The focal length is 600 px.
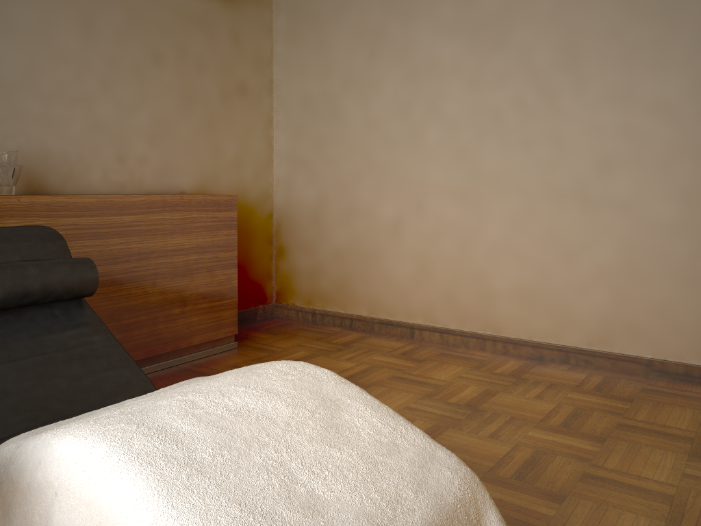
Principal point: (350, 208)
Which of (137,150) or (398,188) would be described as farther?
(398,188)

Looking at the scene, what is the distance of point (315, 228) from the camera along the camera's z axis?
4.17 meters

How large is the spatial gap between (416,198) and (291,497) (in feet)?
9.30

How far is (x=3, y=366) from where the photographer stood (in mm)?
1617

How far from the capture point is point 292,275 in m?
4.31

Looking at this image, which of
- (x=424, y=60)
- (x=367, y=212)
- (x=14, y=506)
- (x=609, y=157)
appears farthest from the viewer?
(x=367, y=212)

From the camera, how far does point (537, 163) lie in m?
3.28

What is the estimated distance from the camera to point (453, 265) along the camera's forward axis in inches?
141

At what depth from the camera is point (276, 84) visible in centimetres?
435

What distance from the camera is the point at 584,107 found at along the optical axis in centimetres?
313

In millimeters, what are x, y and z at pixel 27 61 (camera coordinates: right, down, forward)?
(-1573, -716, 2940)

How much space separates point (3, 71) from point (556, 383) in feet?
9.88

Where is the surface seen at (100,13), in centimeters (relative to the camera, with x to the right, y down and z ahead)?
(-134, -105, 325)

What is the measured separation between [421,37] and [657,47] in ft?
4.32

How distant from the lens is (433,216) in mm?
3649

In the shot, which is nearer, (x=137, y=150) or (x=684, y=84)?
(x=684, y=84)

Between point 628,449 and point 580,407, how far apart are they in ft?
1.38

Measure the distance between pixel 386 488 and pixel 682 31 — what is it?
106 inches

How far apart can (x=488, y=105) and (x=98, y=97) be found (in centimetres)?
214

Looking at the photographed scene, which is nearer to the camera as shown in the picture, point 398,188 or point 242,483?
point 242,483

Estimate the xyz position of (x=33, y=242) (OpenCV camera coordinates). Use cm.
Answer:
(-103, 11, 197)

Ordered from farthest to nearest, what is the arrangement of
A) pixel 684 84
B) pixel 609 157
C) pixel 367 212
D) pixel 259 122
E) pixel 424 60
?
pixel 259 122 → pixel 367 212 → pixel 424 60 → pixel 609 157 → pixel 684 84

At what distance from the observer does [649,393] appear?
2750 mm
